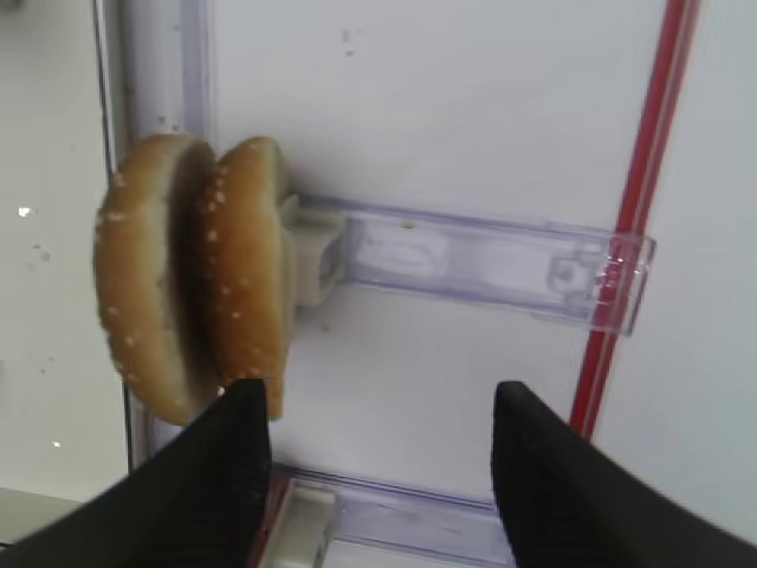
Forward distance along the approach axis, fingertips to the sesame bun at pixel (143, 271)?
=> 0.029 metres
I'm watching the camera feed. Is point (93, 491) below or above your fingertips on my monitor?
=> below
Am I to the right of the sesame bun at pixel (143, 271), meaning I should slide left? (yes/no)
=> yes
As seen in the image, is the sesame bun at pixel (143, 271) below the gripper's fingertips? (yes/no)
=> no
